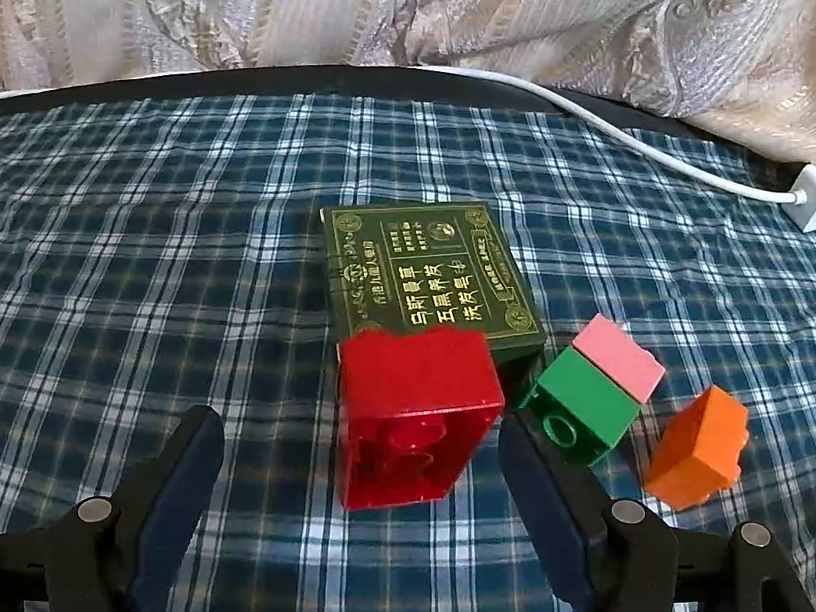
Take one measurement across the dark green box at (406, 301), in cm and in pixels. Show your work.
Physical span: about 6.4 cm
Edges: (332, 306), (526, 293)
Span in pixels = sqrt((526 - 332)^2 + (306 - 293)^2) = 194 px
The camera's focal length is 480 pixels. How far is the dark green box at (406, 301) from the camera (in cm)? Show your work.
Distance from the camera = focal length * physical span / span in pixels = 480 * 6.4 / 194 = 15.8 cm
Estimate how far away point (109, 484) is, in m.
0.134
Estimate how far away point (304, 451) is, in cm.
14.7
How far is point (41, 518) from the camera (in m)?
0.122
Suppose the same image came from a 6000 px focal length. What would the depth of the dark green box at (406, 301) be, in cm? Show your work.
Distance from the camera = focal length * physical span / span in pixels = 6000 * 6.4 / 194 = 197.9 cm
